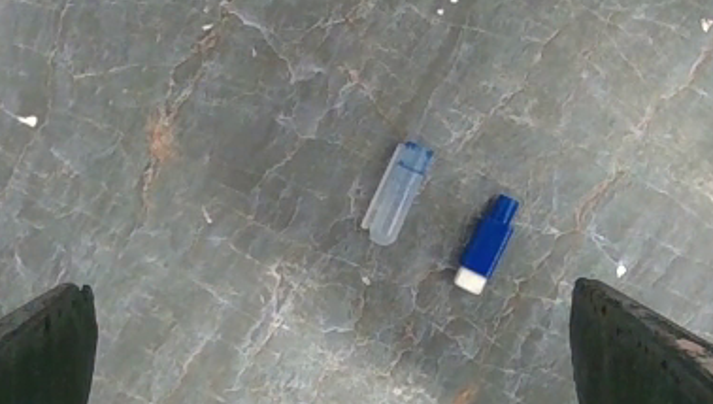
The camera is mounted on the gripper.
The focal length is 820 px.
Question: Depth of the spot at 280,276 from the viewer? A rough figure will do.
Answer: The spot at 280,276 sits about 345 mm away.

Question: What's the depth to the spot at 148,197? A rough figure will do.
Answer: I'd say 343 mm.

Question: Can you tell how far the spot at 440,136 is from the camera? A rough figure will do.
Answer: I'd say 340 mm.

